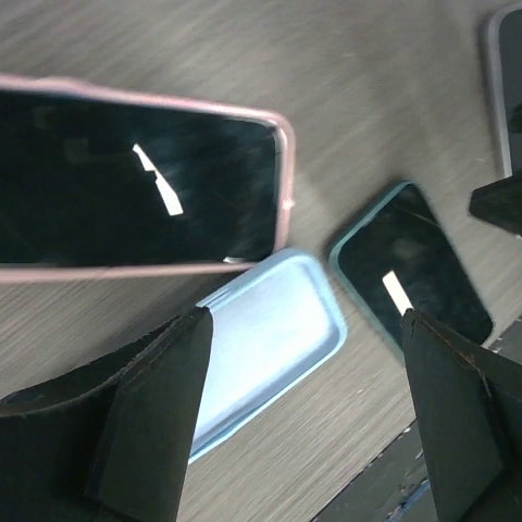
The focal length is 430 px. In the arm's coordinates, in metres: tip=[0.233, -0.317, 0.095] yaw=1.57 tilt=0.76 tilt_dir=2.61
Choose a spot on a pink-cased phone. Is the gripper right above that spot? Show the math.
Pink-cased phone: pixel (73, 87)
Where the gripper would land: (247, 270)
Offset right in the image ~ -0.066 m
Offset up in the image ~ 0.081 m
Image right, in the arm's axes = (cos(yaw), sin(yaw)) = (cos(1.57), sin(1.57)) = (0.001, 1.000)
Image up, in the arm's axes = (-sin(yaw), cos(yaw)) = (-1.000, 0.001)
Move = offset right * image right + offset up * image up = -0.066 * (0.001, 1.000) + 0.081 * (-1.000, 0.001) = (-0.081, -0.066) m
New position = tip + move = (0.233, -0.317) + (-0.081, -0.066) = (0.152, -0.383) m
Distance to move = sqrt((-0.081)**2 + (-0.066)**2) = 0.104 m
Lined up (within 0.02 m)? 0.104 >= 0.02, so no
